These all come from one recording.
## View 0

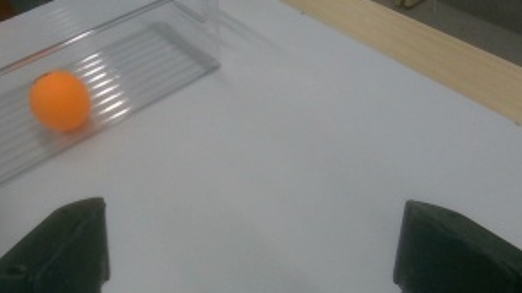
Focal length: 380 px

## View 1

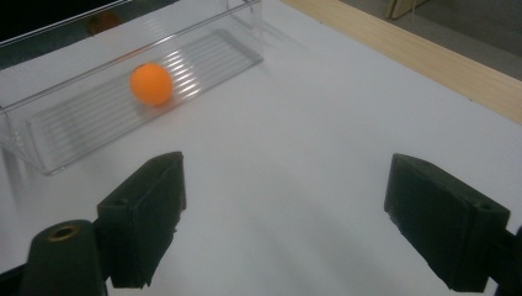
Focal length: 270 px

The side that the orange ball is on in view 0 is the left.
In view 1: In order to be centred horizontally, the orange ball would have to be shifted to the right.
